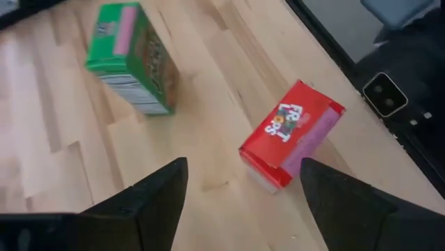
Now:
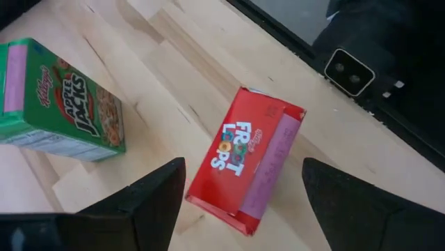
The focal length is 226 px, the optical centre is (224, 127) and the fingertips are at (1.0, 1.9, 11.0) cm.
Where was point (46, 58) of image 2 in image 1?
[143, 22]
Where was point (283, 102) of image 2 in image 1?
[329, 98]
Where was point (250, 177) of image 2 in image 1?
[293, 144]
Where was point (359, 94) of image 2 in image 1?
[388, 116]
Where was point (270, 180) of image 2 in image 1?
[307, 151]
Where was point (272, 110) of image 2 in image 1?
[321, 102]
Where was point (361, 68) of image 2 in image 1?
[397, 94]
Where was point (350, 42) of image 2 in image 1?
[393, 69]
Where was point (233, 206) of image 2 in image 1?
[276, 161]
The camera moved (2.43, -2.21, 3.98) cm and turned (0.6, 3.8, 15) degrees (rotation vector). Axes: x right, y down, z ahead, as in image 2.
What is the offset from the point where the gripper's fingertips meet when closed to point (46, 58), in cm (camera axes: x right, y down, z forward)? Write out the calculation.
In image 1: (143, 22)
Lens distortion: small
Without the rotation = (143, 22) rotated by (-0.6, -3.8, -15) degrees = (101, 49)
Parallax in x = 101 − 46 = 55 px
Pixels from centre = 101 − 224 = -123 px
Depth = (focal length × move right − pixels from centre × move ahead) ÷ parallax = (226 × 2.43 − (-123) × 3.98) ÷ 55 = (549.18 − (-489.54)) ÷ 55 = 1038.72 ÷ 55 = 18.9 cm
Right of the camera ≈ -15.1 cm
Down from the camera ≈ -5.8 cm
From the fingertips = (right, down, depth) − fingertips = (-15.1, -5.8, 18.9) − (1.0, 1.9, 11.0) = (-16.1, -7.7, 7.9) cm
Between the fingers? no
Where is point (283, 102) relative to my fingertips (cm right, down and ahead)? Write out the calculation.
In image 1: (329, 98)
Lens distortion: small
Without the rotation = (329, 98) rotated by (-0.6, -3.8, -15) degrees = (301, 78)
Parallax in y = 78 − 102 = -24 px
Pixels from centre = 78 − 127 = -49 px
Depth = (focal length × move down − pixels from centre × move ahead) ÷ parallax = (226 × (-2.21) − (-49) × 3.98) ÷ (-24) = (-499.46 − (-195.02)) ÷ (-24) = -304.44 ÷ (-24) = 12.7 cm
Right of the camera = (x − centre x) × depth ÷ focal length = (283 − 224) × 12.7 ÷ 226 = 3.3 cm
Down from the camera = (y − centre y) × depth ÷ focal length = (102 − 127) × 12.7 ÷ 226 = -1.4 cm
From the fingertips = (right, down, depth) − fingertips = (3.3, -1.4, 12.7) − (1.0, 1.9, 11.0) = (2.3, -3.3, 1.7) cm
Between the fingers? no
